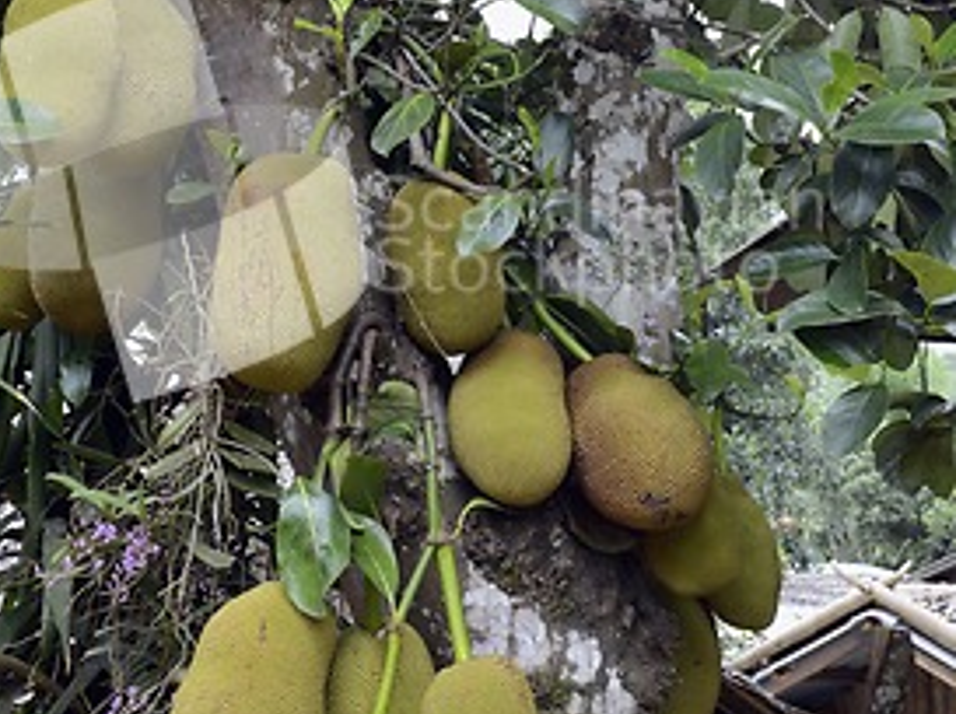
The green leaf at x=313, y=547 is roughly 0.10 metres across.
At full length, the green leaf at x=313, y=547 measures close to 0.17 metres.
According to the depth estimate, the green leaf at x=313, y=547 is 3.41 metres from the camera.
